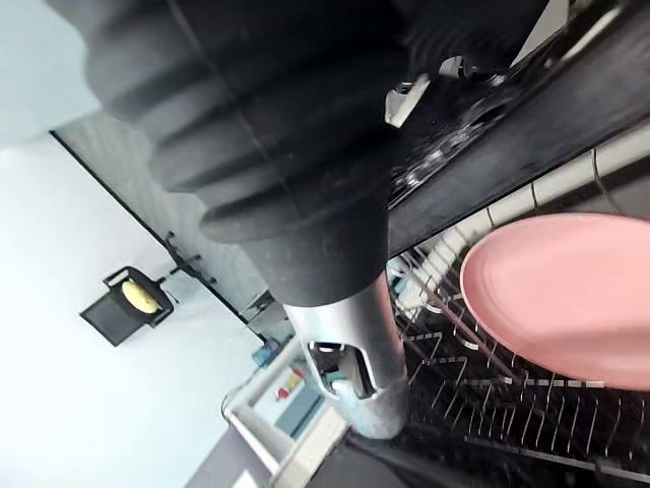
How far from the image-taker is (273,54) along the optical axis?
9.1 cm

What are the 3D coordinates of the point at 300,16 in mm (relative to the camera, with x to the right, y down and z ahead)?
(-5, -70, 89)

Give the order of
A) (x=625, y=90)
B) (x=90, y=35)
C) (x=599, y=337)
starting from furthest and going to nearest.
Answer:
(x=599, y=337) → (x=625, y=90) → (x=90, y=35)

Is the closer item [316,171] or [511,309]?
[316,171]

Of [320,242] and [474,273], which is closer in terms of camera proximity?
[320,242]

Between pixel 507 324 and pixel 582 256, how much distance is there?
12.4 cm

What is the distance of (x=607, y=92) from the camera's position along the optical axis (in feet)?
0.462

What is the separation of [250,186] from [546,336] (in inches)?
14.65

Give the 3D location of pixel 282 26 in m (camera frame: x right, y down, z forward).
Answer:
(-0.010, -0.066, 0.089)

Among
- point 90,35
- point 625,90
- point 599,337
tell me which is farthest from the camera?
point 599,337

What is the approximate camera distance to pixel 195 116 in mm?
99

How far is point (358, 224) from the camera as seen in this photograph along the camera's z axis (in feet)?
0.404

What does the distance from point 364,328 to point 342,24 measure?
0.114 meters

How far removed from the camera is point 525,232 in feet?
0.922

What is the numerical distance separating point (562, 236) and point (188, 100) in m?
0.302

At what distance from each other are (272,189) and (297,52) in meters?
0.043

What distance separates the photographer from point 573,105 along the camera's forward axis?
0.152 meters

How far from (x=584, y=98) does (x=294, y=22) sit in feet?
0.488

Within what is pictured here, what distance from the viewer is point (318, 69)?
0.313 ft

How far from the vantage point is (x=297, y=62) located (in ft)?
0.306

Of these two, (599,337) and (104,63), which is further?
(599,337)

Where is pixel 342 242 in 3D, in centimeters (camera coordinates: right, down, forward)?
(1.0, -0.6, 12.4)

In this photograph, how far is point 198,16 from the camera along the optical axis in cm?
8.3
